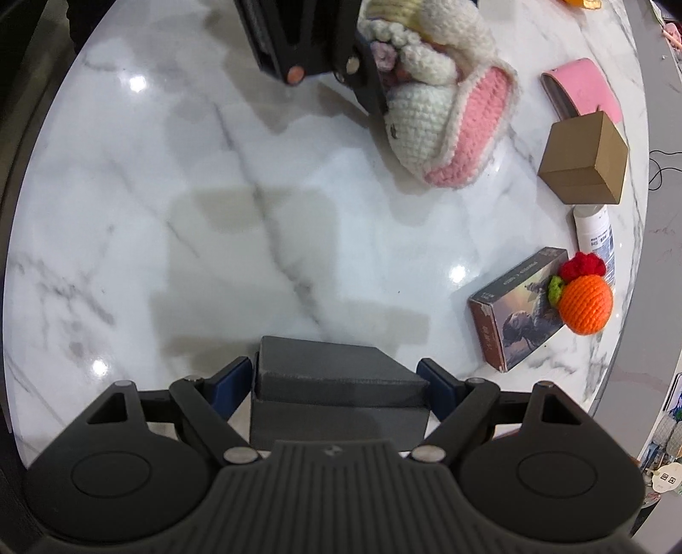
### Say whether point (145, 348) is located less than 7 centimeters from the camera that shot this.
no

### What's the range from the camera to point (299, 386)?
~11.1 centimeters

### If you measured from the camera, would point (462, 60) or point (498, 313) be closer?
point (462, 60)

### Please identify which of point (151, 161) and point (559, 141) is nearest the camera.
point (151, 161)

